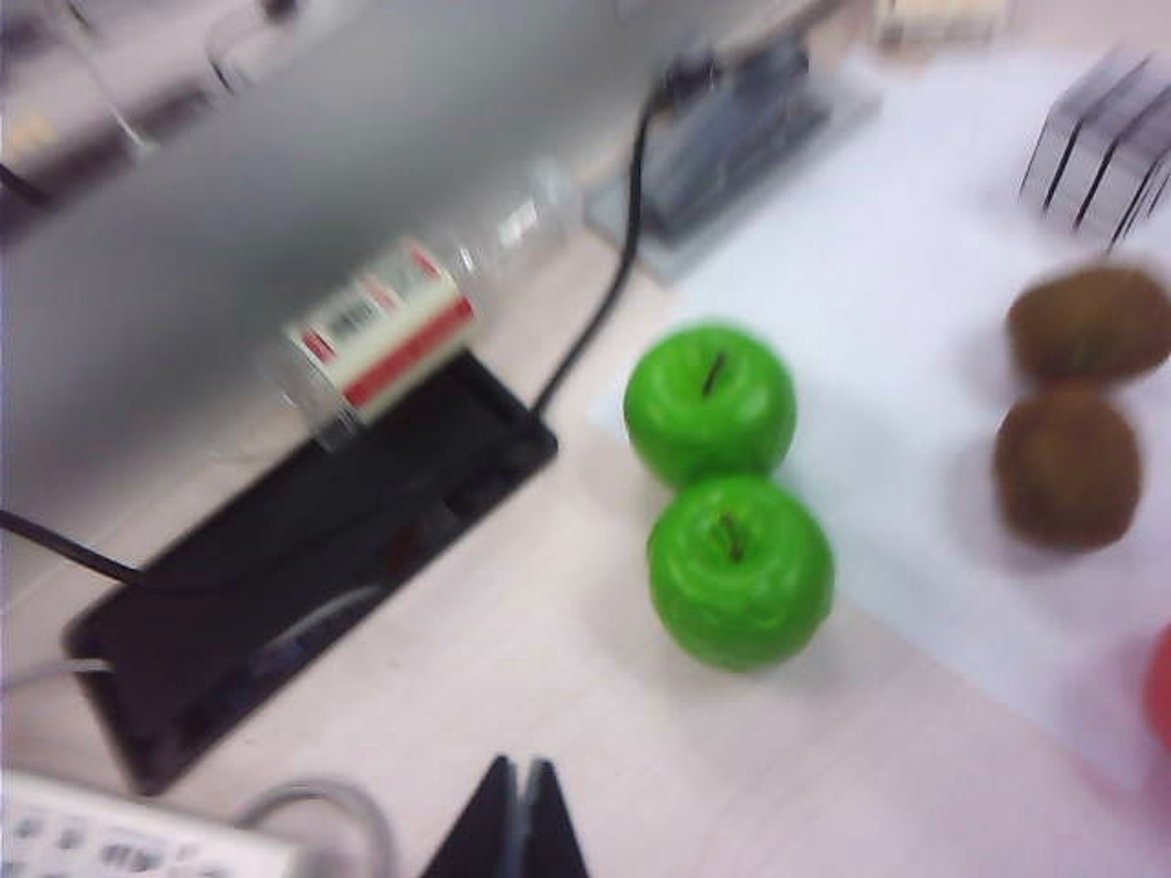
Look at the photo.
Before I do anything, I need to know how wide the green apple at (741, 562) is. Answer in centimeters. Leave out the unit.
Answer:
7
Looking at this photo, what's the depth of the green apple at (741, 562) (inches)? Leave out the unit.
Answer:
13
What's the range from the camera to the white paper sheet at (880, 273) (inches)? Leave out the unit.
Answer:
18
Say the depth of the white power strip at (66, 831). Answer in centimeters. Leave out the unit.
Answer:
35
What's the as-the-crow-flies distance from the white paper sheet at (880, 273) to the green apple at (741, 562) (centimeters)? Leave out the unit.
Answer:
22
